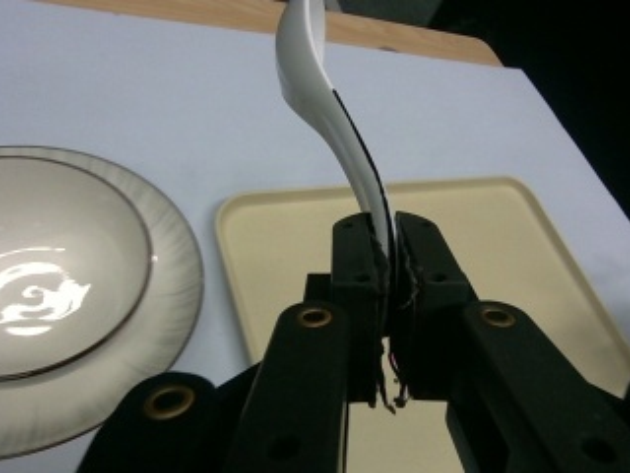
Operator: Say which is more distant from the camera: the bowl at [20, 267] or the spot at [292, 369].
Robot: The more distant is the bowl at [20, 267].
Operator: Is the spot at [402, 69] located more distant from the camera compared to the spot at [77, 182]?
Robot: yep
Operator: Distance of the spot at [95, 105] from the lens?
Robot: Close to 350 mm.
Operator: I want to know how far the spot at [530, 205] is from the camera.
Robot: Roughly 493 mm from the viewpoint.
